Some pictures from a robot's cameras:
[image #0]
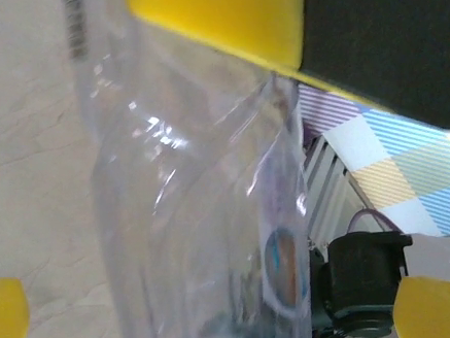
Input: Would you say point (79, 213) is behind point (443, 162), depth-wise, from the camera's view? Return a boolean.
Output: false
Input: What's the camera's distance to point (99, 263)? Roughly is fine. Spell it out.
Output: thirty-two centimetres
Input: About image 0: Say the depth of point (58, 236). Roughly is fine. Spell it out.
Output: thirty-one centimetres
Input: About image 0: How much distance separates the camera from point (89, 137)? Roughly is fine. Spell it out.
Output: thirty-six centimetres
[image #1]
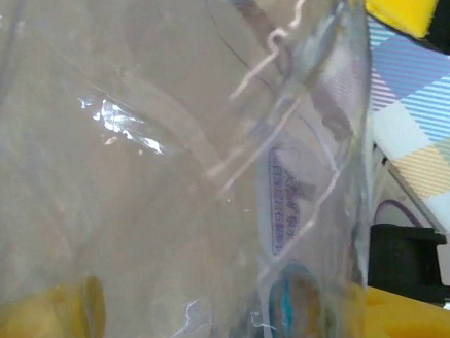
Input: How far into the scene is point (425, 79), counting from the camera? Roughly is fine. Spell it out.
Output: fifty-eight centimetres
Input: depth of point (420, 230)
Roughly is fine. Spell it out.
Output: thirty-seven centimetres
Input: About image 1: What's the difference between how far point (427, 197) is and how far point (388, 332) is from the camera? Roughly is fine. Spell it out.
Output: sixty-two centimetres
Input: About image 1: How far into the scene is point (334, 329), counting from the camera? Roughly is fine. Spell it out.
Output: eight centimetres
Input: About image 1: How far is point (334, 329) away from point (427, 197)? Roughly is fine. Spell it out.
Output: sixty-nine centimetres
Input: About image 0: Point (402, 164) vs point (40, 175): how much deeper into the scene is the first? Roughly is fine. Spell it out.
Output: thirty-six centimetres
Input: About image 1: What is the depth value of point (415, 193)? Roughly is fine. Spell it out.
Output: seventy centimetres
